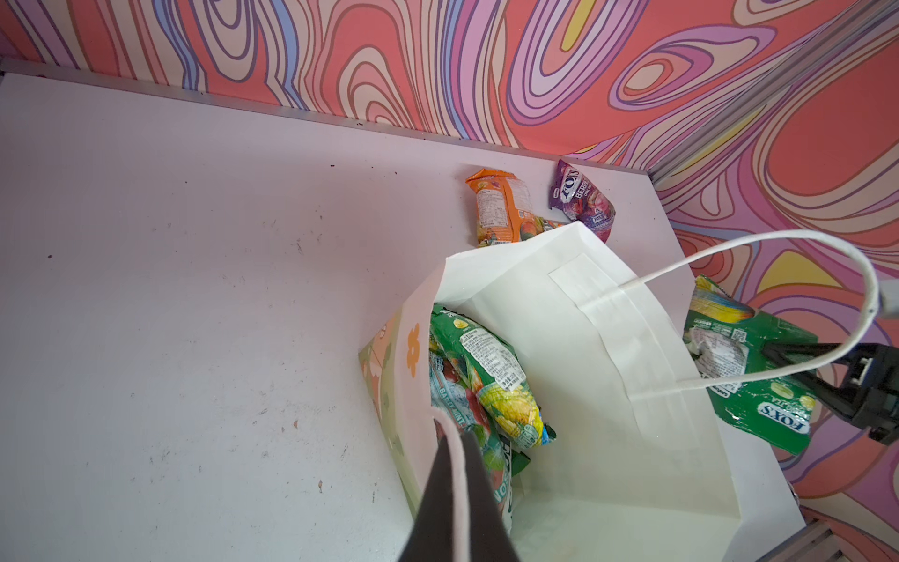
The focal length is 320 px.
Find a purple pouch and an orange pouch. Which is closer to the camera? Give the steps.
Purple pouch: at (576, 195), depth ≈ 61.7 cm
Orange pouch: at (507, 225), depth ≈ 50.1 cm
Comparison: 50.1 < 61.7
Answer: orange pouch
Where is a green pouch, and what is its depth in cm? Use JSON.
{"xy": [728, 330], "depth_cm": 37.0}
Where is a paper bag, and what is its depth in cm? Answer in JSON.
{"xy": [625, 490], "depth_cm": 25.0}
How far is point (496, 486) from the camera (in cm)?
27.4
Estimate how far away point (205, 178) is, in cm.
40.1
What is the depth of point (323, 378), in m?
0.363
